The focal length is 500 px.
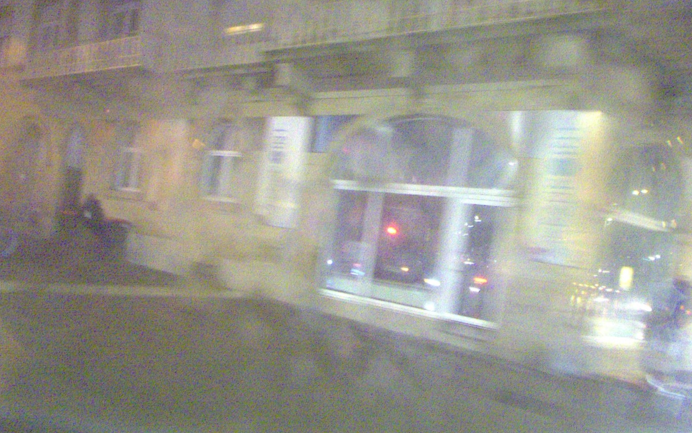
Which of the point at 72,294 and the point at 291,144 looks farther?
the point at 291,144

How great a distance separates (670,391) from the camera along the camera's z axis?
6.96 metres

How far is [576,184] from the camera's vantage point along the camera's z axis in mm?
7165

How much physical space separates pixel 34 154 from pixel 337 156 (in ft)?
46.3

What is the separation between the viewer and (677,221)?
8822 mm

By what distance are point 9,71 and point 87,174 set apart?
6745mm

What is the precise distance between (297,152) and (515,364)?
5858 millimetres

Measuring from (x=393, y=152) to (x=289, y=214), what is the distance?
2.53 m

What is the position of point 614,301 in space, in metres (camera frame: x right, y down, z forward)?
(4.98, 1.51, 8.86)

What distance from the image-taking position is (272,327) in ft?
24.3

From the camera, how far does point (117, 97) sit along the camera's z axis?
14.5 metres

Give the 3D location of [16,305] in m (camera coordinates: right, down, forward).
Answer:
(-4.36, 1.16, 6.88)

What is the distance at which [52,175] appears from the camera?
16.2 metres

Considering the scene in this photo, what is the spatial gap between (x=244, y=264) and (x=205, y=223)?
5.40 ft

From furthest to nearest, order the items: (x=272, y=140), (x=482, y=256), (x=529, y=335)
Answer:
(x=482, y=256)
(x=272, y=140)
(x=529, y=335)

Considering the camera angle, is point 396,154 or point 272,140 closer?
point 396,154

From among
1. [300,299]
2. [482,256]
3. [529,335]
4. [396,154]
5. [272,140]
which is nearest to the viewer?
[529,335]

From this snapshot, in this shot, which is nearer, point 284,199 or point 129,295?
point 129,295

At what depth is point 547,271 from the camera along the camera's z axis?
7229 millimetres

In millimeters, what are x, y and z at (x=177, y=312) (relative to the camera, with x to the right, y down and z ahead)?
(-2510, 1393, 7583)

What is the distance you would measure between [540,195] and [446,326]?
2.56 m

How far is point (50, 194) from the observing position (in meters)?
16.1

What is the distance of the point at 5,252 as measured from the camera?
1159 centimetres
